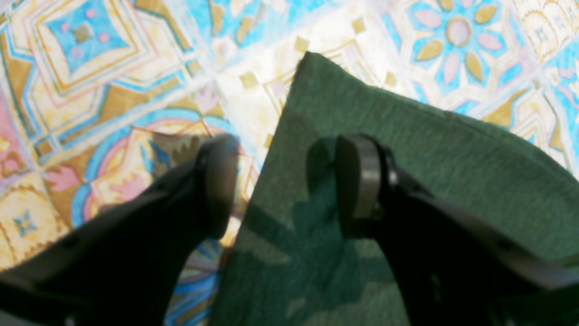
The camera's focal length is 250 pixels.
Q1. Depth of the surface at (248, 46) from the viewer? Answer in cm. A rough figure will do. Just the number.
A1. 12

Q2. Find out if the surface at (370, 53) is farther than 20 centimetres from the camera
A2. No

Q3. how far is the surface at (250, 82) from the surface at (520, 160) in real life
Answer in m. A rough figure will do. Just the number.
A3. 0.16

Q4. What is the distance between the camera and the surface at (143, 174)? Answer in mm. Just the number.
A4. 117

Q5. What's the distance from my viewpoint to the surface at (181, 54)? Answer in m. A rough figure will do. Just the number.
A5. 0.12

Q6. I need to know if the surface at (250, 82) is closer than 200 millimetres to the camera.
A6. Yes

